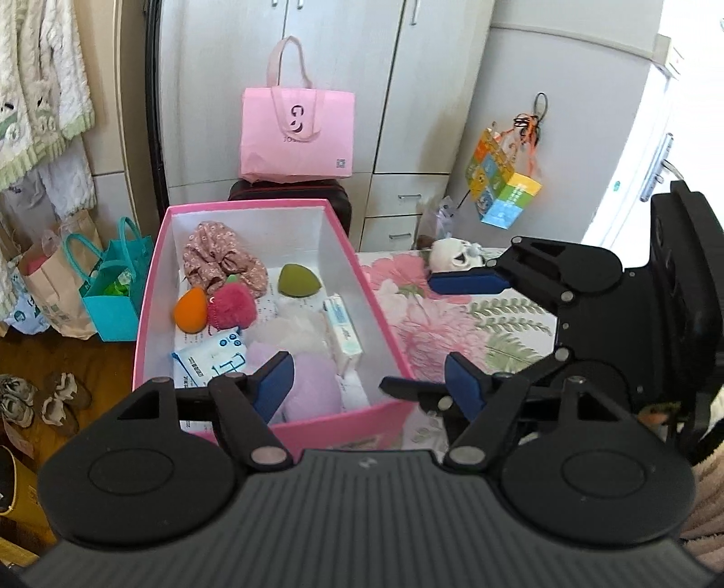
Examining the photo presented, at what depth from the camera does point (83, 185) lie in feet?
2.555

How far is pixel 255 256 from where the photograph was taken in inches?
17.04

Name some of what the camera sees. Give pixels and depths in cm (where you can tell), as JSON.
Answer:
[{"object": "pink tote bag", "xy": [297, 131], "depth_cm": 84.0}, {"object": "black suitcase", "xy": [335, 195]}, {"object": "floral scrunchie", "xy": [217, 258], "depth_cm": 37.6}, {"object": "small white plush", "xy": [453, 256], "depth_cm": 46.0}, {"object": "floral bed sheet", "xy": [453, 326], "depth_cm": 44.2}, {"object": "lilac plush", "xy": [312, 385], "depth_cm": 27.7}]

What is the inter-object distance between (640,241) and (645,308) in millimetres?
983

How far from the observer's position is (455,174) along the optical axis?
1.255 m

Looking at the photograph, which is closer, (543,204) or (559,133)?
(559,133)

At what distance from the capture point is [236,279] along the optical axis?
35.8 cm

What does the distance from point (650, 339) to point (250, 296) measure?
1.162ft

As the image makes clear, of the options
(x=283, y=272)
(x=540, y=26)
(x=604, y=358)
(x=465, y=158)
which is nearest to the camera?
(x=604, y=358)

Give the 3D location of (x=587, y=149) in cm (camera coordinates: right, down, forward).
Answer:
(56.7, -32.9, 68.0)

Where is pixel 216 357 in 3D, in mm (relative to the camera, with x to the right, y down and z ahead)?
(-147, 78, 306)

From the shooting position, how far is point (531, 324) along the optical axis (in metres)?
0.471

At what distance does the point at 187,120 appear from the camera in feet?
2.583

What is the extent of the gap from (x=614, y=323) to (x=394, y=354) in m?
0.167

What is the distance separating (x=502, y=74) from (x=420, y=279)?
90.6 cm

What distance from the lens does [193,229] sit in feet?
1.223

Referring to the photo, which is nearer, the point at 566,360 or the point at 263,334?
the point at 566,360

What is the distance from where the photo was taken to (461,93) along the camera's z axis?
1.043 metres
